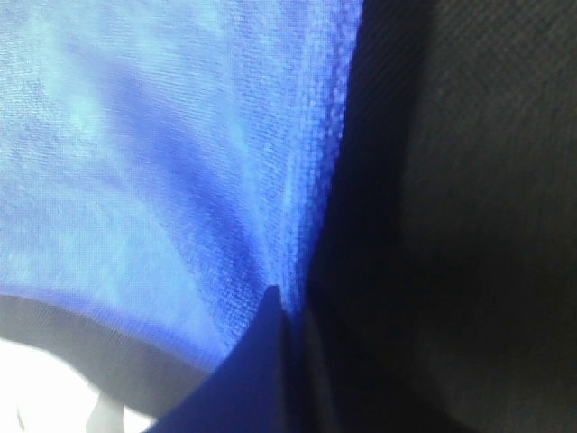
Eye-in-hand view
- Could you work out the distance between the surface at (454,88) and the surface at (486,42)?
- 1.1 centimetres
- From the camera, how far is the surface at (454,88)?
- 10.4 centimetres
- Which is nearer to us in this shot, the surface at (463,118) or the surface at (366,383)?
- the surface at (366,383)
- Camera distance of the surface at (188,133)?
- 14.2 centimetres
